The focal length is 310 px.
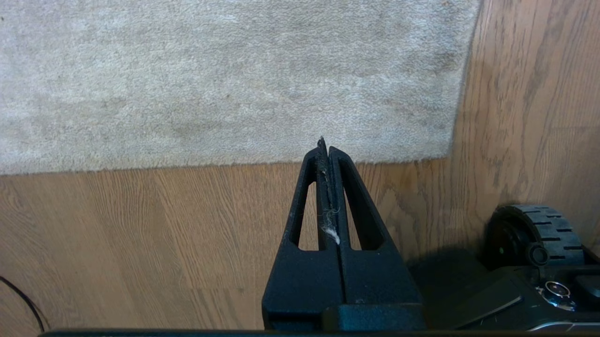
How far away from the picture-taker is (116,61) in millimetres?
432

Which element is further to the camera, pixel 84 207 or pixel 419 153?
pixel 84 207

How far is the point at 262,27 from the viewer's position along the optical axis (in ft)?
1.337

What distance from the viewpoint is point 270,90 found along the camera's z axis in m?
0.444

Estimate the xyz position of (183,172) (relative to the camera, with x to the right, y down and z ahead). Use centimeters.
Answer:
(-19.7, 0.0, 51.4)

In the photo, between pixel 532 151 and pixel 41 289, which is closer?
pixel 532 151

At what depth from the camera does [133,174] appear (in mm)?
522

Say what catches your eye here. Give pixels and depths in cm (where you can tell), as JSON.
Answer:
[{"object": "wheel", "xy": [539, 229], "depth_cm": 42.4}, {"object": "thin cable", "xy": [26, 297]}]

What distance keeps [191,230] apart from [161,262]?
0.359 ft

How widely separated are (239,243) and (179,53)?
0.342m

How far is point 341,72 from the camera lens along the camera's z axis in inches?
16.88

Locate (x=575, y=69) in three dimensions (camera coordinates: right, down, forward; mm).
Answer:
(389, -146, 426)

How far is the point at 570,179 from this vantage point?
501 mm

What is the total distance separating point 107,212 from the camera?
1.840 ft

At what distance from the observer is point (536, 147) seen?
1.568 ft

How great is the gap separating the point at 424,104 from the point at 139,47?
1.349 feet

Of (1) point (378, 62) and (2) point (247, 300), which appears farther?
(2) point (247, 300)

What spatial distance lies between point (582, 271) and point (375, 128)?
30.7 cm
